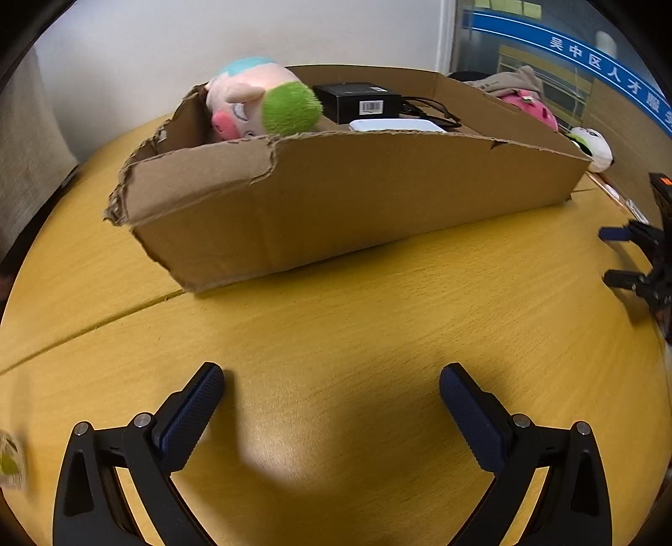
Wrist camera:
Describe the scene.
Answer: A cut-down cardboard container sits on a yellow wooden table, holding a colourful plush toy, a small black box, a cable and a flat white object. Two dark gripper fingers reach in from the bottom, and part of another dark gripper shows at the right. Behind the table are a pale wall and a window or glass panel with a blue banner bearing white Chinese characters.
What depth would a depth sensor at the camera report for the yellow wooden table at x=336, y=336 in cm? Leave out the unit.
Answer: 12.5
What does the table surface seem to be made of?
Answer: It seems to be made of wood or a wood-look laminate.
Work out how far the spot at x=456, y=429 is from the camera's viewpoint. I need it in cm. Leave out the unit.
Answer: 9.6
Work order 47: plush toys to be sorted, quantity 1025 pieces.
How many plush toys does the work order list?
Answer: 1025 pieces
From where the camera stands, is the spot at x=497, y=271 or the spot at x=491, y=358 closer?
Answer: spot at x=491, y=358
